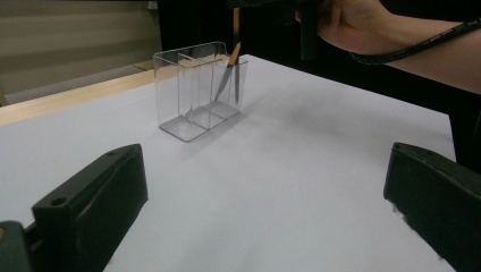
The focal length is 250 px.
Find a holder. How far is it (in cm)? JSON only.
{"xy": [195, 90], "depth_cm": 29.1}
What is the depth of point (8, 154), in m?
0.27
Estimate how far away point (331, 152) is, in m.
0.34
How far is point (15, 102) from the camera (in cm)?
120.9
